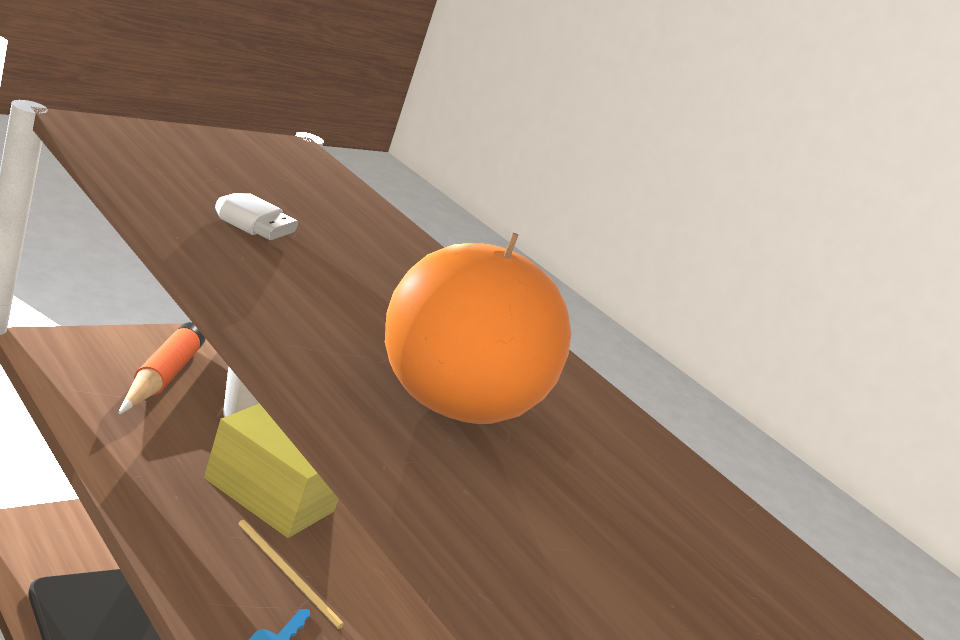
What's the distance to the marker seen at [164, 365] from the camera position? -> 0.646 m
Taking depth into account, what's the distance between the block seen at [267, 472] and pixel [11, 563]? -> 0.230 m
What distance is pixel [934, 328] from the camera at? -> 3.080 m
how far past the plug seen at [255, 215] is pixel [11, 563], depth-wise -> 0.146 m
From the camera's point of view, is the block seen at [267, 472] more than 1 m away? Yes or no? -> No
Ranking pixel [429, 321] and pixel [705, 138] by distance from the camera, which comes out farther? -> Pixel [705, 138]
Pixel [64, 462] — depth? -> 0.571 m
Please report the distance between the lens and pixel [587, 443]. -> 0.466 m
